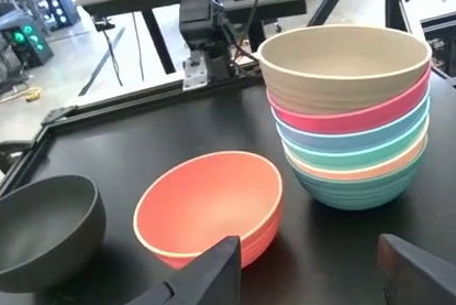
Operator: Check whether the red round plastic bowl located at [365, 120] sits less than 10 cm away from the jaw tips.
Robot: no
